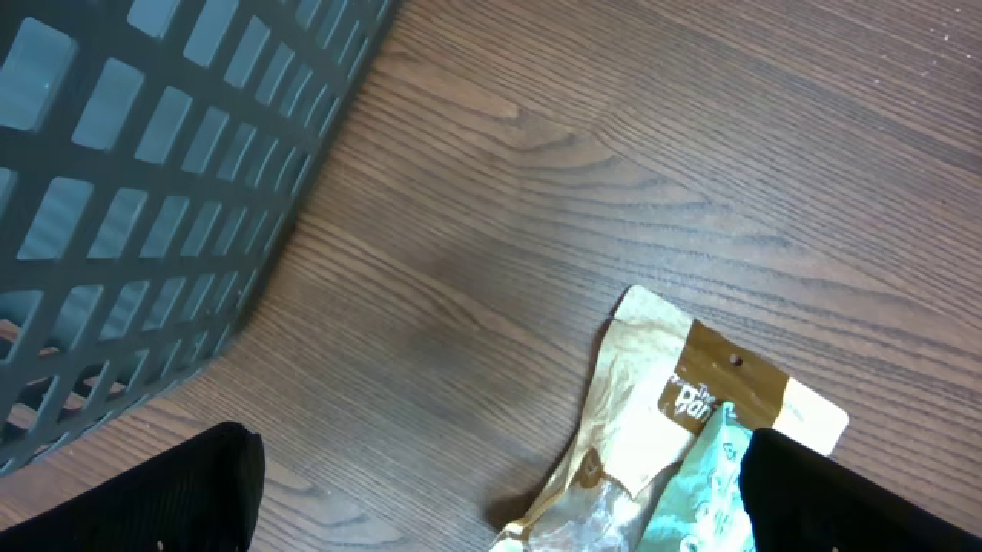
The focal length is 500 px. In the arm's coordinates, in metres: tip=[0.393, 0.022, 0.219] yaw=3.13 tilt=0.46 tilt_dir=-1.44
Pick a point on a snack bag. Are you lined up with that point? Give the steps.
Snack bag: pixel (672, 370)
Where the gripper would land: (515, 330)
Gap right in the image ≈ 0.097 m
Gap up in the image ≈ -0.022 m
Image right, in the arm's axes = (cos(yaw), sin(yaw)) = (cos(3.13), sin(3.13)) = (-1.000, 0.012)
Image up, in the arm's axes = (-sin(yaw), cos(yaw)) = (-0.012, -1.000)
Move = gap right × image right + gap up × image up = 0.097 × (-1.000, 0.012) + (-0.022) × (-0.012, -1.000) = (-0.097, 0.023) m
Target = tip + move = (0.393, 0.022) + (-0.097, 0.023) = (0.296, 0.045) m
Distance to move = √((-0.097)² + 0.023²) = 0.100 m
Lined up (within 0.02 m)? 0.100 ≥ 0.02, so no
